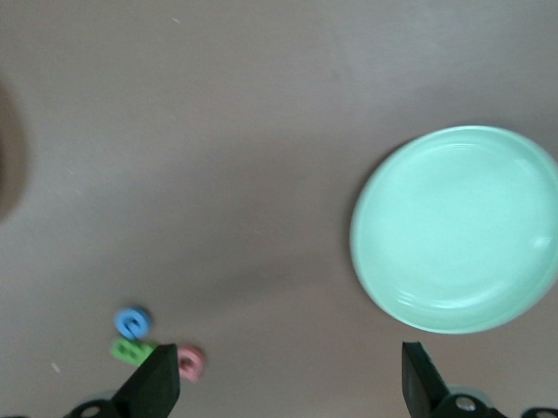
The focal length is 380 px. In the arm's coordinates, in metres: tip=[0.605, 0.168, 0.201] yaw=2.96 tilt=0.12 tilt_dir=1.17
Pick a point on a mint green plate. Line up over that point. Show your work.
Mint green plate: pixel (462, 232)
Spot straight below the gripper: (307, 222)
Error right in the picture ≈ 0.149 m
Error up in the picture ≈ -0.010 m
Picture right, in the arm's axes = (cos(yaw), sin(yaw)) = (cos(2.96), sin(2.96)) = (-0.984, 0.181)
Picture up, in the arm's axes = (-sin(yaw), cos(yaw)) = (-0.181, -0.984)
Move = error right × picture right + error up × picture up = 0.149 × (-0.984, 0.181) + (-0.010) × (-0.181, -0.984) = (-0.145, 0.037) m
Target = tip + move = (0.605, 0.168) + (-0.145, 0.037) = (0.460, 0.205) m
Distance to move = √((-0.145)² + 0.037²) = 0.150 m
Lined up before moving (within 0.02 m)? 0.150 ≥ 0.02, so no
